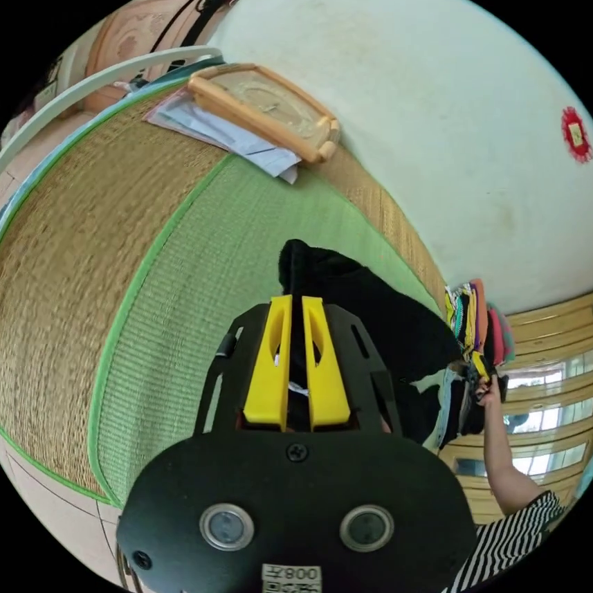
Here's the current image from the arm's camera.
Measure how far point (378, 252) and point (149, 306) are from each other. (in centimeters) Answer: 58.6 cm.
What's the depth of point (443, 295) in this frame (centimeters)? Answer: 101.6 cm.
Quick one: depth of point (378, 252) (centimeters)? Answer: 56.6 cm.
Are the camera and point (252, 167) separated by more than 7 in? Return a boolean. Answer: True
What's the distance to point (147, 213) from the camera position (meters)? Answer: 0.220 m.
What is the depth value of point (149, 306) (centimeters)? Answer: 20.3 cm.
